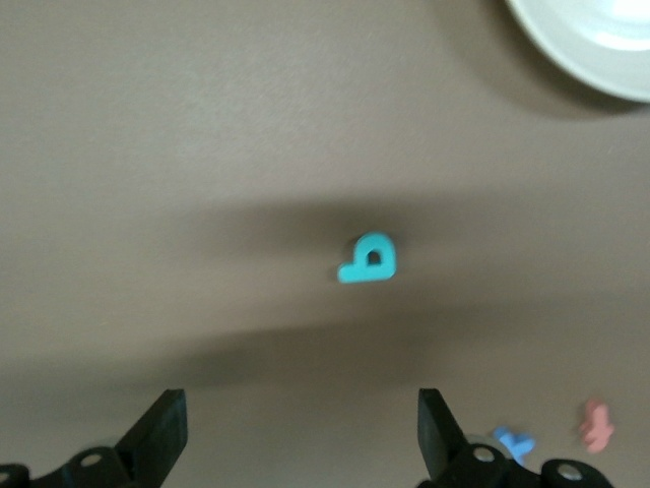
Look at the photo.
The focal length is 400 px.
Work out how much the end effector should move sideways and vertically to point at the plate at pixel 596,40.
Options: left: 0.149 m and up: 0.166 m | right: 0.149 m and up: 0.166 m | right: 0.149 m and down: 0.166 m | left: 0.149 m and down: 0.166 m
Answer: right: 0.149 m and up: 0.166 m
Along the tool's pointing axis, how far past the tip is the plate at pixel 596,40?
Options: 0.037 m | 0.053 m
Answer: 0.053 m
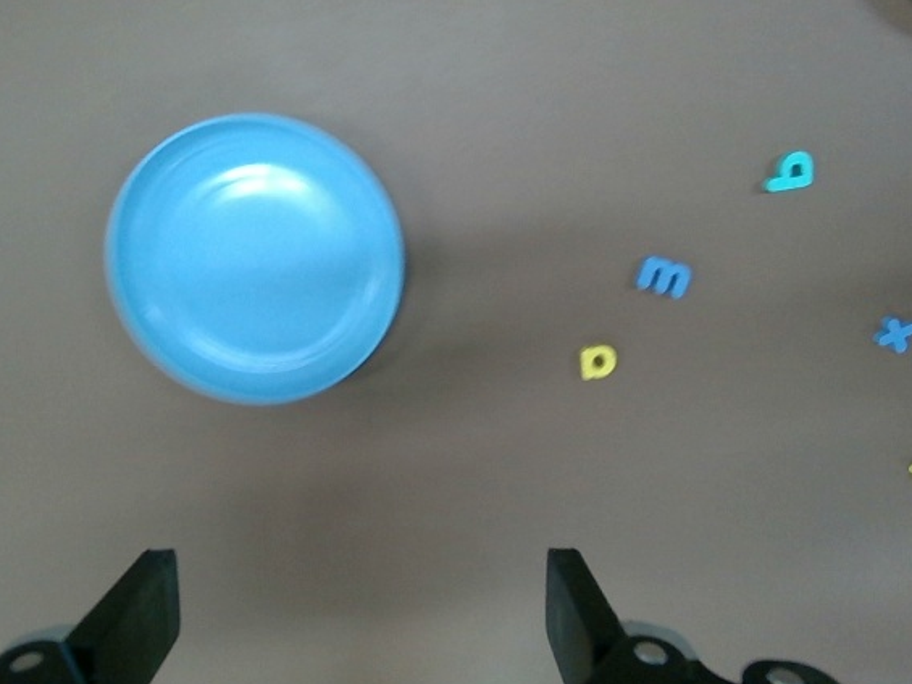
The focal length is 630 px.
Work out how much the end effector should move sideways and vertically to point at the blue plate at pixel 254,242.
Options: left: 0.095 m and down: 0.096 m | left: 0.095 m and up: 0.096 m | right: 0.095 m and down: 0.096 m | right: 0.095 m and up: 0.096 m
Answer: left: 0.095 m and up: 0.096 m
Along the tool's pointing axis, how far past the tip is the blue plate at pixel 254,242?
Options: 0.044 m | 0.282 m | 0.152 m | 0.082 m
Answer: 0.282 m
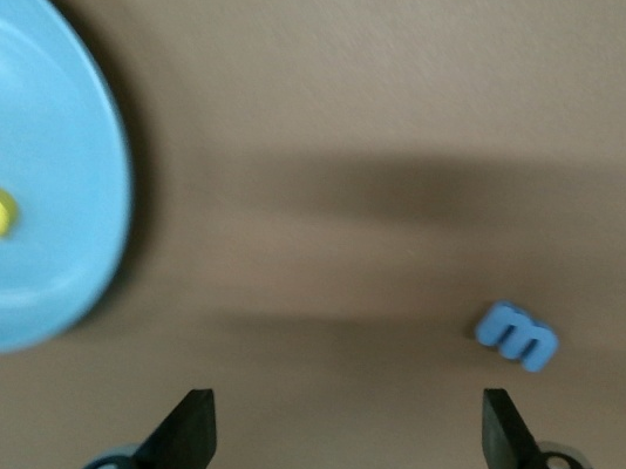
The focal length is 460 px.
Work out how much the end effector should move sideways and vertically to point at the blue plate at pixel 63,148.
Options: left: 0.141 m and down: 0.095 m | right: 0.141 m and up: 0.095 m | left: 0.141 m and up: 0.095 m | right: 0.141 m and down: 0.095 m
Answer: left: 0.141 m and up: 0.095 m
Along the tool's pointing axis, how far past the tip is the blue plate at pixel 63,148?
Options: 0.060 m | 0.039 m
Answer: 0.060 m
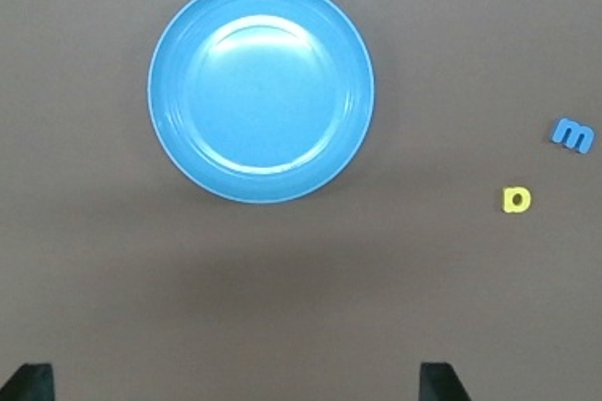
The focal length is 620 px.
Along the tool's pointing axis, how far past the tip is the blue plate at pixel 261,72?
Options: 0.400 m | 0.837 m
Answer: 0.400 m
